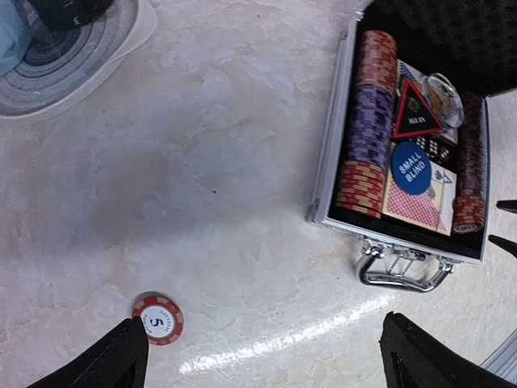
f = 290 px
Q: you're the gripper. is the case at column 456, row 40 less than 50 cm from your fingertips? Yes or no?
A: yes
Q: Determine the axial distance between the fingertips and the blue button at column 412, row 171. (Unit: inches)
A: ~5.8 in
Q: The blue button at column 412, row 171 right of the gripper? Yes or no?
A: yes
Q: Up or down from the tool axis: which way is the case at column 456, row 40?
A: up
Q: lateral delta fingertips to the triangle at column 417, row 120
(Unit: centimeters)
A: right: 14.1 cm
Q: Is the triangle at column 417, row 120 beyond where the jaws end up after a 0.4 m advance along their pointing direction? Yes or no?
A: no
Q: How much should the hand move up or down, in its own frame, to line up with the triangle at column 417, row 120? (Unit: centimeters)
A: up: 4.8 cm
